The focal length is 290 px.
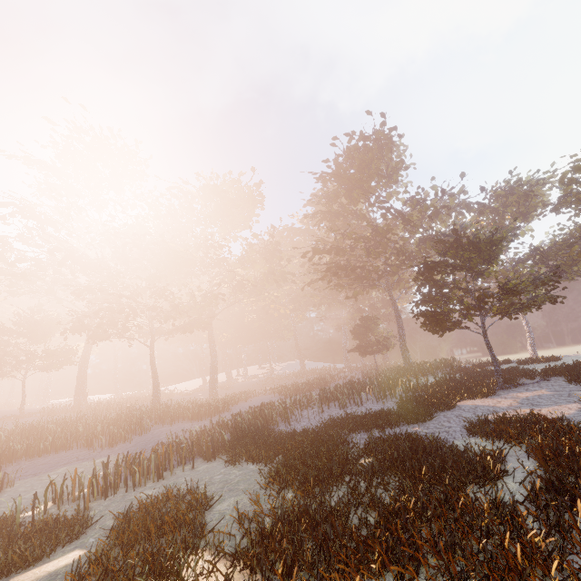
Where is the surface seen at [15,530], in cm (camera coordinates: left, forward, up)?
(770, 815, -674)

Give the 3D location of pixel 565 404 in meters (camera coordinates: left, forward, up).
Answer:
(-9.87, 10.45, -4.10)

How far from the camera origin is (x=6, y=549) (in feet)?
21.8

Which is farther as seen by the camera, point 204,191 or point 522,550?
point 204,191

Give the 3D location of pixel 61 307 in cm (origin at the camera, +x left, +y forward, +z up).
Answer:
(4000, 5069, -293)

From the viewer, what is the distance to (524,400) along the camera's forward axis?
39.3ft

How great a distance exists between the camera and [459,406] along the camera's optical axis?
13164 mm

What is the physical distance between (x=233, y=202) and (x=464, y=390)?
3947 cm

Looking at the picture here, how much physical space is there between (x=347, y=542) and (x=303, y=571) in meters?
0.84

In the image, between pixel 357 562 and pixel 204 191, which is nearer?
pixel 357 562

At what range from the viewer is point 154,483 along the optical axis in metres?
10.7

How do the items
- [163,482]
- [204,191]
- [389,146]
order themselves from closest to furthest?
[163,482] → [389,146] → [204,191]

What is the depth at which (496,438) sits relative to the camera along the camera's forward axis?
804cm

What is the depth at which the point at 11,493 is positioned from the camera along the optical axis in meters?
13.7

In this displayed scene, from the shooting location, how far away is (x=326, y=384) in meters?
39.1

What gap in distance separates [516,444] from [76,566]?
999 centimetres

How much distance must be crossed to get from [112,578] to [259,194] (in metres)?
49.0

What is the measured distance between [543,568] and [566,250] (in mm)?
32375

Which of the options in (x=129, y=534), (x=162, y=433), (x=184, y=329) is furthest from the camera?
(x=184, y=329)

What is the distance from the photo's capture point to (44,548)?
6.89 meters

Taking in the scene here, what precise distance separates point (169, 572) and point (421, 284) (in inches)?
695

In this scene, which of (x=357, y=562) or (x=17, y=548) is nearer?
(x=357, y=562)

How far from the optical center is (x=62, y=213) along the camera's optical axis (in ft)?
109
